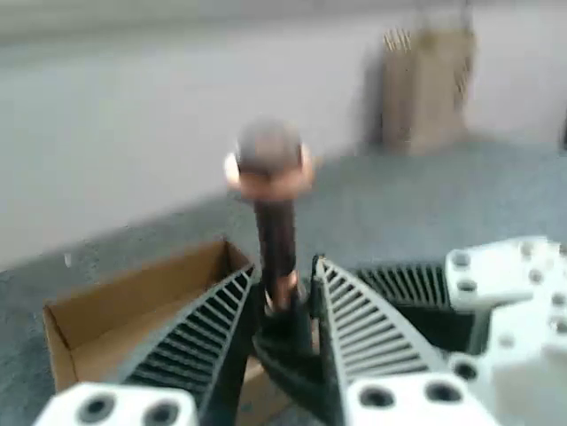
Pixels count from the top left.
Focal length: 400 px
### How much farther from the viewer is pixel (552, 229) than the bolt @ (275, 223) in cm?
36.2 centimeters behind.

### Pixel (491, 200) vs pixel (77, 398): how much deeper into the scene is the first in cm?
Pixel (491, 200) sits 46.7 centimeters further back.

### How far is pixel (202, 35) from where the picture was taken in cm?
Its depth is about 47.0 centimeters.

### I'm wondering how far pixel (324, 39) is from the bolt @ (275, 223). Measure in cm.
53.0 centimeters

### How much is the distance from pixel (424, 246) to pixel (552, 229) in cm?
The distance is about 15.7 centimeters.

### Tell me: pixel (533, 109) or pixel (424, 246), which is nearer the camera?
Closer: pixel (424, 246)

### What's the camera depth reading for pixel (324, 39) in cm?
I'd say 57.1 centimeters.

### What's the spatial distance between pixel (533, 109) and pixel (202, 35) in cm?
About 91.5 centimeters apart.

